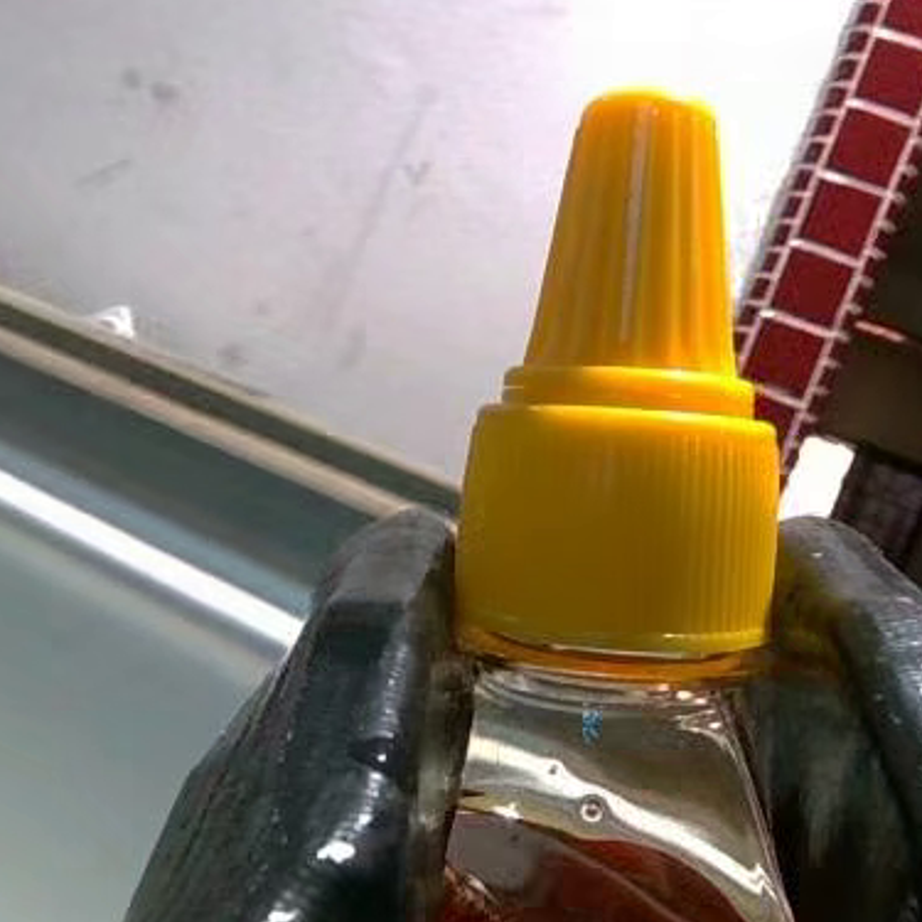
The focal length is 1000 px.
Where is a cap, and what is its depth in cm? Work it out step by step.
Pixel: (625, 465)
Opposite edges: (609, 649), (644, 95)
Apparent span = sqrt((644 - 609)^2 + (649 - 95)^2) = 555 px
Actual span ≈ 4.3 cm
Distance = focal length * actual span / apparent span = 1000 * 4.3 / 555 = 7.7 cm
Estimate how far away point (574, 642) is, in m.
0.075
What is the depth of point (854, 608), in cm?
7.8
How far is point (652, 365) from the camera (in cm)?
7.4
